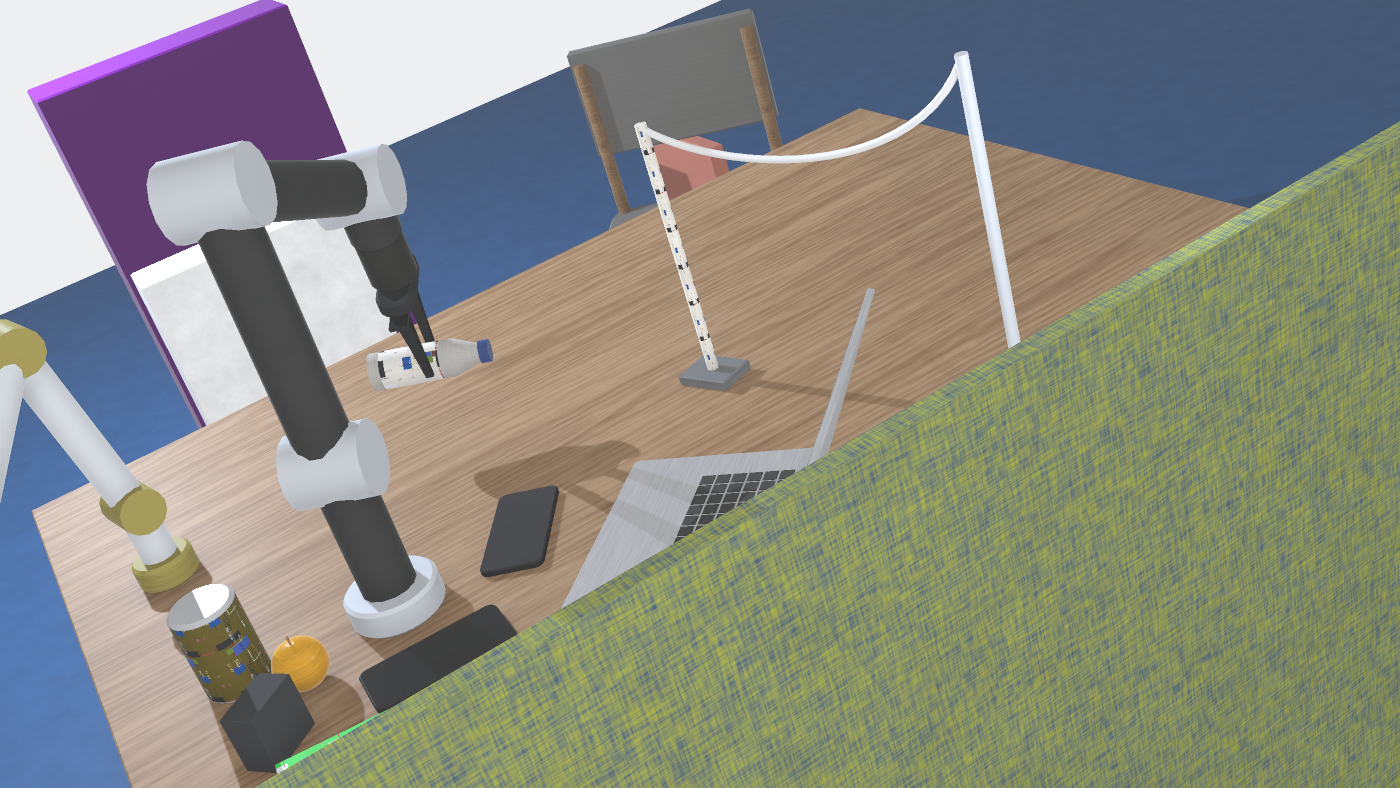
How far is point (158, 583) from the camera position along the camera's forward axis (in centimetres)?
180.4

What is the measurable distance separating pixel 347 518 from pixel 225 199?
36.6 cm

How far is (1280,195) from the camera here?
3.965ft

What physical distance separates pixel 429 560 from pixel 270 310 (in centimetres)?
36.1

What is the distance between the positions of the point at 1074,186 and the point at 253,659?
4.219ft

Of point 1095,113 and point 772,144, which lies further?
point 1095,113

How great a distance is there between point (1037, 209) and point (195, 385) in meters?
1.55

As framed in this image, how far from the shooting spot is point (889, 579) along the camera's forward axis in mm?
1099

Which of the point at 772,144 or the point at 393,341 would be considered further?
the point at 772,144

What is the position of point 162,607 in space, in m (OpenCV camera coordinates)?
(-0.649, 0.258, 1.785)

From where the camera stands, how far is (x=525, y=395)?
6.596 feet

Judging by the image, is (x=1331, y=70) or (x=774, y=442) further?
(x=1331, y=70)

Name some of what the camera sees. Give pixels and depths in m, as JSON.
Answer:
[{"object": "box", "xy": [267, 722], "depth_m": 1.443}]

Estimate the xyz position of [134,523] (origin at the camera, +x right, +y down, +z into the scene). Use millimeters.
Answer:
(-676, 155, 1766)

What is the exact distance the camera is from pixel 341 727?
1.49 meters

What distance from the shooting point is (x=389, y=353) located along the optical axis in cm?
189.7

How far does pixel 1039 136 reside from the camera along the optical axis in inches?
170.78

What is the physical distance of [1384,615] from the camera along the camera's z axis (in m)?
1.46
